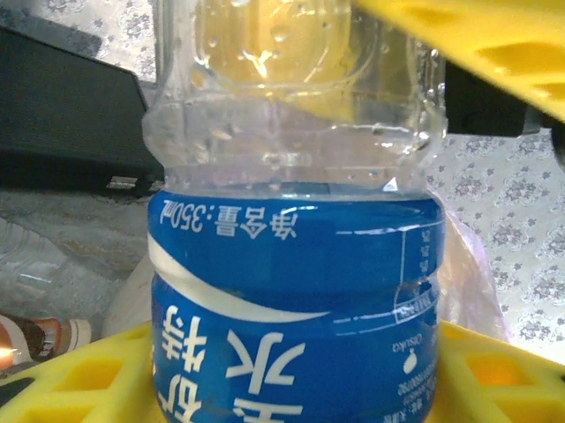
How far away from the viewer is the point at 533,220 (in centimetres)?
61.1

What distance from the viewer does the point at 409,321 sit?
6.3 cm

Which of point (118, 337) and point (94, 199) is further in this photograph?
point (94, 199)

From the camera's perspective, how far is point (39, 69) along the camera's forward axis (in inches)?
16.19

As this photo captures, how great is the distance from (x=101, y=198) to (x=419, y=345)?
465 mm

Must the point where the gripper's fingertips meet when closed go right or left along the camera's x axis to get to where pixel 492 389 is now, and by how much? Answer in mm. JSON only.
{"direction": "right", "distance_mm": 35}

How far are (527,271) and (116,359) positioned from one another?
2.398ft

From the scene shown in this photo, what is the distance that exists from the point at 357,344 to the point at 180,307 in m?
0.03

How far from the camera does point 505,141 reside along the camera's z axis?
2.044 feet

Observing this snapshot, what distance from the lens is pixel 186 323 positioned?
0.202 feet

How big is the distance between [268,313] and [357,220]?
0.02 metres

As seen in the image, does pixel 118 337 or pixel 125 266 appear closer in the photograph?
pixel 118 337

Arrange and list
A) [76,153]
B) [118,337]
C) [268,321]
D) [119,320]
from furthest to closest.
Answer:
[76,153]
[119,320]
[118,337]
[268,321]

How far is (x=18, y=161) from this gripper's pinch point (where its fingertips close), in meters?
0.38

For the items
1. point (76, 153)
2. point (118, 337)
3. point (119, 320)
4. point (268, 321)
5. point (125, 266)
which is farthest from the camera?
point (125, 266)

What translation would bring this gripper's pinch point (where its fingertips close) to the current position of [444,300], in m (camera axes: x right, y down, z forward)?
(0.141, 0.045, 0.218)

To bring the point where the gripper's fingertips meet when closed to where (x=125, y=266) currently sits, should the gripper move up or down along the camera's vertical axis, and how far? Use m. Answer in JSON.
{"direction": "down", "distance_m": 0.031}

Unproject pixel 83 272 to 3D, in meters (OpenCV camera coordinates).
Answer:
(-0.222, 0.067, 0.376)

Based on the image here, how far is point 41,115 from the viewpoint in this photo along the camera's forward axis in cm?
37.7

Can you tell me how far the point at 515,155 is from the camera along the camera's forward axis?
0.62 m

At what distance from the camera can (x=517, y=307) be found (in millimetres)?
636

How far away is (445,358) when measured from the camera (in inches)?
2.84

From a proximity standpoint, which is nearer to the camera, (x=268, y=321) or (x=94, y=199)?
(x=268, y=321)

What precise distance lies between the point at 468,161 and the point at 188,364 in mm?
712

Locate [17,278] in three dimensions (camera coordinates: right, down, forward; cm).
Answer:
(-26.0, 6.4, 33.1)

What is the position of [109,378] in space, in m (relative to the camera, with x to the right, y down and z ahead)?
(-0.033, 0.031, 0.063)

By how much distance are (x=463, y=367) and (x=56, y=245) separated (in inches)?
16.51
